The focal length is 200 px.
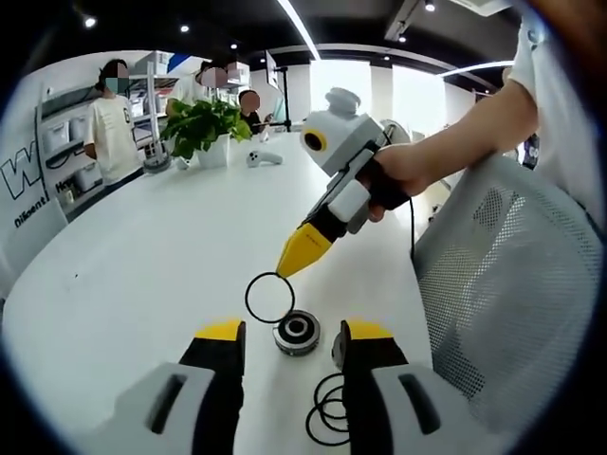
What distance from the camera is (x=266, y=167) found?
0.659m

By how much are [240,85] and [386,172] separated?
482.5 cm

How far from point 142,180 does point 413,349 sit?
1.126 m

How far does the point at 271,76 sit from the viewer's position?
1528mm

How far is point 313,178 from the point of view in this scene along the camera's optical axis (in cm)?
53.8

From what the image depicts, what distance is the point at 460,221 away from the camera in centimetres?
19.5

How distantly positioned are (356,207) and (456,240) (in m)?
0.162

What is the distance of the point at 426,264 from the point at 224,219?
1.146 ft

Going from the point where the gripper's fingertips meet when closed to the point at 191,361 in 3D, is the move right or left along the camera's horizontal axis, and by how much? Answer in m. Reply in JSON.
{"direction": "left", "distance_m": 0.049}

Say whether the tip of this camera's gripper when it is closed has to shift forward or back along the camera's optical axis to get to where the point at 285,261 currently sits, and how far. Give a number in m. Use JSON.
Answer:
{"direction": "forward", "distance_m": 0.043}

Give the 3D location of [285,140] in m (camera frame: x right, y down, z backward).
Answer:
(-0.091, -0.600, -1.239)

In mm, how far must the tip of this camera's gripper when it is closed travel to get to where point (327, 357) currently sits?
67

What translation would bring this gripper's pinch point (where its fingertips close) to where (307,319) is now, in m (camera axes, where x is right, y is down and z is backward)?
(0.004, 0.020, -0.049)

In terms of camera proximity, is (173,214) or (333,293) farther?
(173,214)

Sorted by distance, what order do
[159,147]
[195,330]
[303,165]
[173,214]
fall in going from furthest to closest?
1. [159,147]
2. [303,165]
3. [173,214]
4. [195,330]

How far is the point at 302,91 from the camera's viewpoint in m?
4.456

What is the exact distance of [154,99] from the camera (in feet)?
4.881

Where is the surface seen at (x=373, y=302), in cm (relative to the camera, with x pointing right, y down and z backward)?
(8.0, 7.9, -19.8)

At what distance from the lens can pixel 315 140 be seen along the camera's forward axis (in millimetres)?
194

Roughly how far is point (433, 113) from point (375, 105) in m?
1.774

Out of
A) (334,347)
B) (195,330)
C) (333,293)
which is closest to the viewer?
(334,347)

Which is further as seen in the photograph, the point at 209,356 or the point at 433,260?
the point at 433,260

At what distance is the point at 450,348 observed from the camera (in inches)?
5.42

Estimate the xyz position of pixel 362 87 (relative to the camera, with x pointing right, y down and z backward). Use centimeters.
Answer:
(168.1, -381.4, -414.4)

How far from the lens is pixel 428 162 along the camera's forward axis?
17.5cm

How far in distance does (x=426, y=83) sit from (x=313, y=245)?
638.6 cm

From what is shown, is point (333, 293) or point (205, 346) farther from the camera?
point (333, 293)
